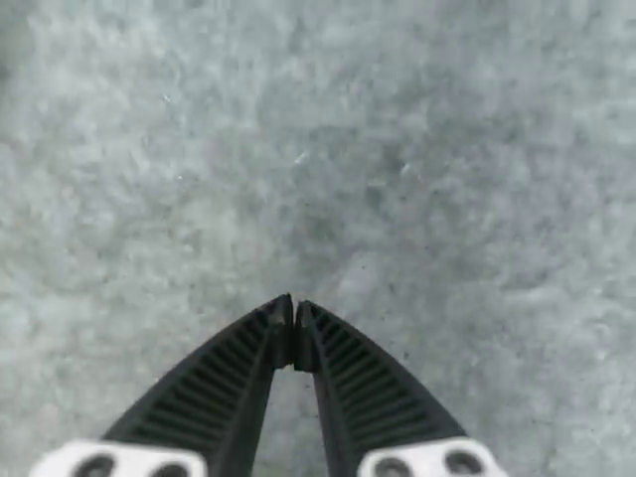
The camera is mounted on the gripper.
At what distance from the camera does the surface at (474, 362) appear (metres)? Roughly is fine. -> Around 0.15m
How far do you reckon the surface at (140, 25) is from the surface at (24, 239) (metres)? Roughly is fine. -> Around 0.08m
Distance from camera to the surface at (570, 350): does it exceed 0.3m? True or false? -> False
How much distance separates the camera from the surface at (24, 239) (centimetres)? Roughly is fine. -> Around 15cm
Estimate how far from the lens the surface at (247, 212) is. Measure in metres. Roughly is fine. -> Around 0.15m
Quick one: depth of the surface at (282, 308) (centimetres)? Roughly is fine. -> Around 13cm
